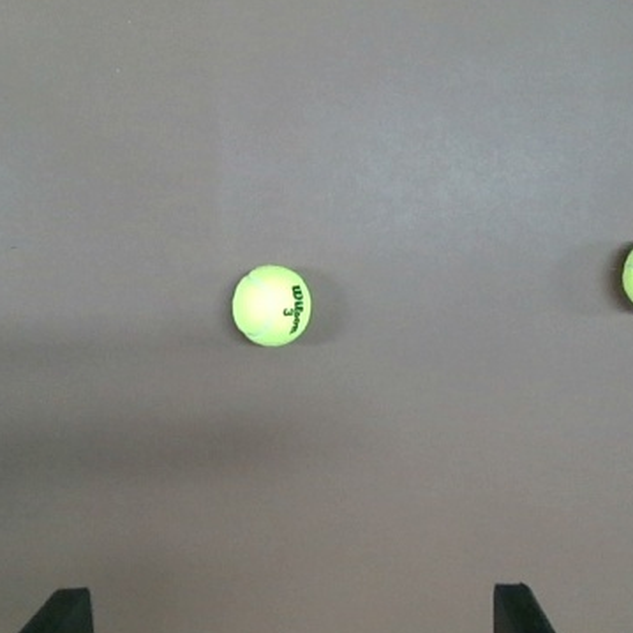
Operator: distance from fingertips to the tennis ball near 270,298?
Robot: about 0.409 m
